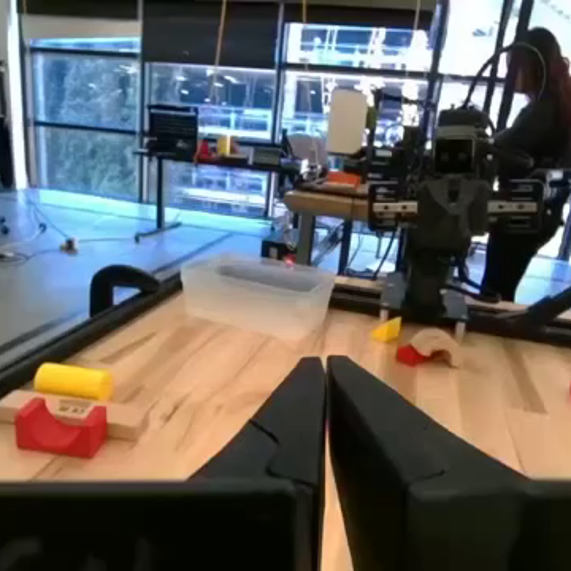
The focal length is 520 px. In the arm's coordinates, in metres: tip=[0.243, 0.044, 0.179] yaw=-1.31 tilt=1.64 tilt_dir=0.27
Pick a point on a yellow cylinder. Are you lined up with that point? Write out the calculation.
Yellow cylinder: pixel (61, 379)
Where the gripper would land if it went straight down: below the image
Offset right in the image ≈ -0.187 m
Offset up in the image ≈ 0.317 m
Image right, in the arm's axes = (cos(yaw), sin(yaw)) = (cos(-1.31), sin(-1.31)) = (0.258, -0.966)
Image up, in the arm's axes = (-sin(yaw), cos(yaw)) = (0.966, 0.258)
Move = offset right * image right + offset up * image up = -0.187 * (0.258, -0.966) + 0.317 * (0.966, 0.258) = (0.258, 0.262) m
New position = tip + move = (0.243, 0.044) + (0.258, 0.262) = (0.501, 0.306) m
Length of the move = sqrt(0.258^2 + 0.262^2) = 0.368 m
Lined up (within 0.02 m)? 0.368 >= 0.02, so no
